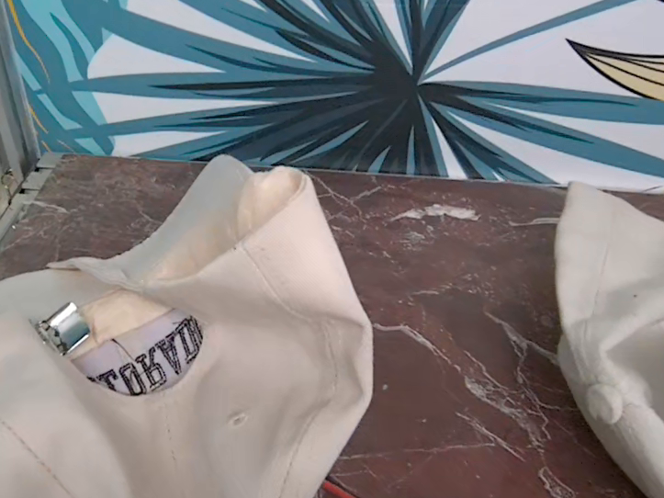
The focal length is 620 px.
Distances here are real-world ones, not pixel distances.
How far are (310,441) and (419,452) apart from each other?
0.099m

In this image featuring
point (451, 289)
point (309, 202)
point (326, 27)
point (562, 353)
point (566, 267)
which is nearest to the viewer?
point (309, 202)

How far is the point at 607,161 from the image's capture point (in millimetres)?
496

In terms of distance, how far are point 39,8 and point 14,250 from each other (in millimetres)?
176

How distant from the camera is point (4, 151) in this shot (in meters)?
0.469

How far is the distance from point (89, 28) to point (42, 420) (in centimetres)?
31.9

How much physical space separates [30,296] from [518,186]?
33.4 cm

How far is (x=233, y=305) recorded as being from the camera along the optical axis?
0.741 ft

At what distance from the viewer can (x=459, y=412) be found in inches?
12.37

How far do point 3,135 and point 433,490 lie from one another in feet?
1.314

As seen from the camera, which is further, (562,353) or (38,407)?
(562,353)

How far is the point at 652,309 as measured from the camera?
0.952 ft

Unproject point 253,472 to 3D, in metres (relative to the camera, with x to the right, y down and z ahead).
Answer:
(-0.029, 0.075, 0.214)

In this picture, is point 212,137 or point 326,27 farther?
point 212,137

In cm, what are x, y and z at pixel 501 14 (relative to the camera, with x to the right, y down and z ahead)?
(10.2, -13.9, 43.7)

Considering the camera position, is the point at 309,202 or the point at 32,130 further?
the point at 32,130

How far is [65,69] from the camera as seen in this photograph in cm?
45.7

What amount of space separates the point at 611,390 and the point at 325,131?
289mm

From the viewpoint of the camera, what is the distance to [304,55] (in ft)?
1.482

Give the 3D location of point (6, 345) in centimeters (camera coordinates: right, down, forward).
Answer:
(-13.5, 3.8, 23.4)

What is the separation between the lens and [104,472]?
214mm

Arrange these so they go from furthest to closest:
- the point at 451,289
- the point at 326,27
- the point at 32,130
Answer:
the point at 32,130, the point at 326,27, the point at 451,289

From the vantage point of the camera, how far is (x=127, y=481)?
0.709ft
